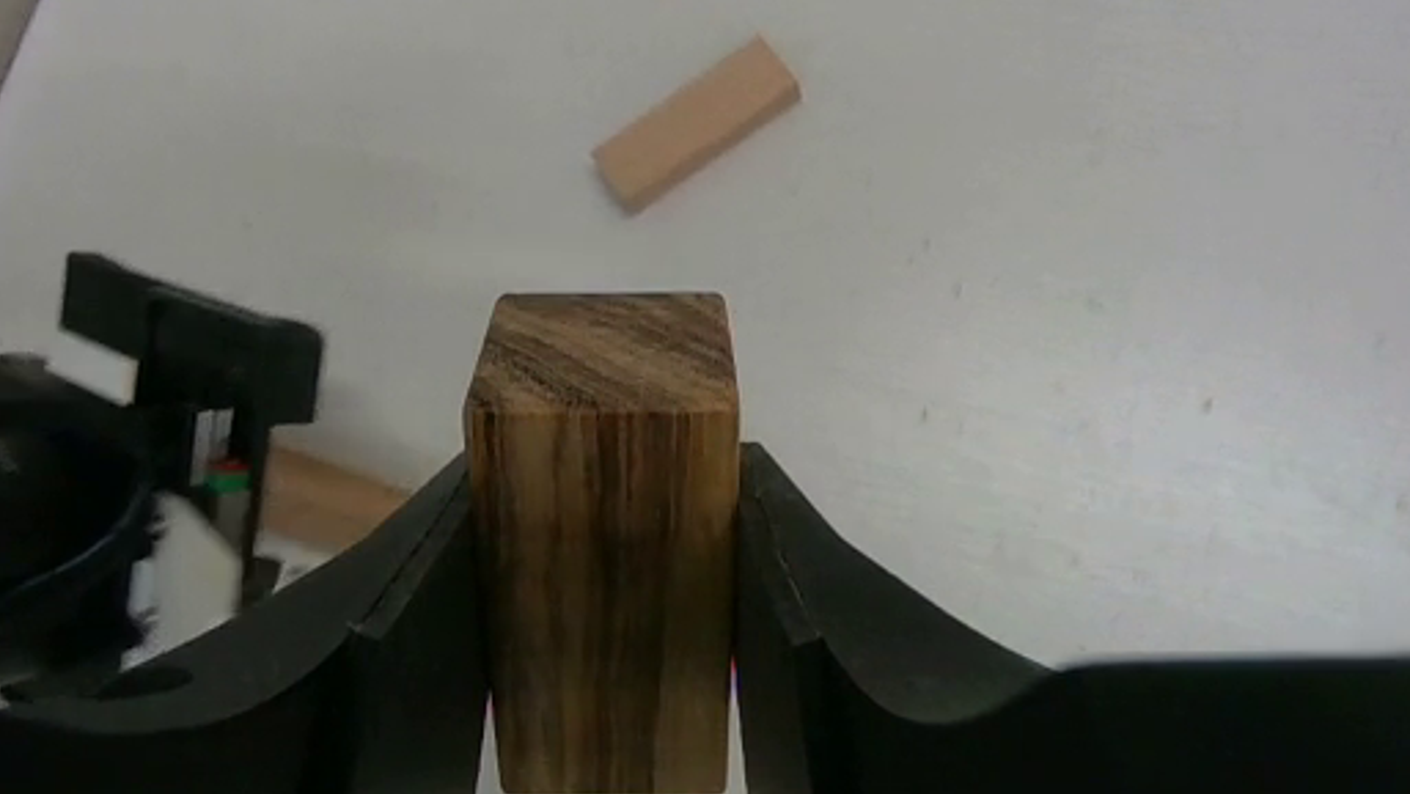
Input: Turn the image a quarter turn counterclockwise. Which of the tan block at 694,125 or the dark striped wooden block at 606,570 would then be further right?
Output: The dark striped wooden block.
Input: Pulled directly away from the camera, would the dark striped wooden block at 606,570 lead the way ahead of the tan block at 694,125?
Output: No.
